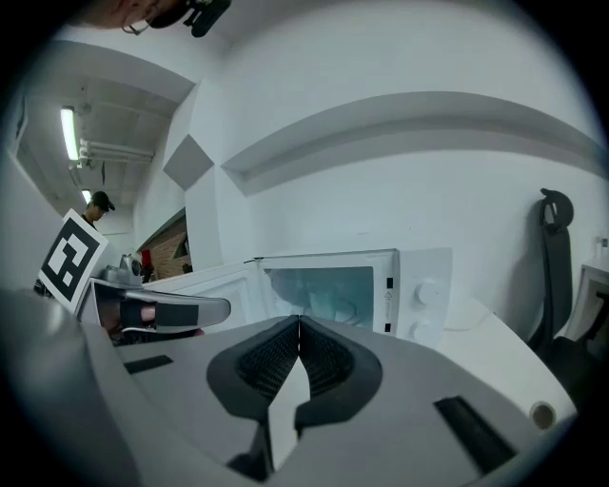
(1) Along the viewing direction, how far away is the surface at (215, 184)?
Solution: 58.8 centimetres
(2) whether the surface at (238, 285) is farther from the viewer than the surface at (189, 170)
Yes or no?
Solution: No
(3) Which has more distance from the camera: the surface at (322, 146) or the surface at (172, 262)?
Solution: The surface at (172, 262)
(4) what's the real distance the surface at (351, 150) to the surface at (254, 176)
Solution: 50.1 centimetres
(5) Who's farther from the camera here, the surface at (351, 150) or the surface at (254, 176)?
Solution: The surface at (254, 176)
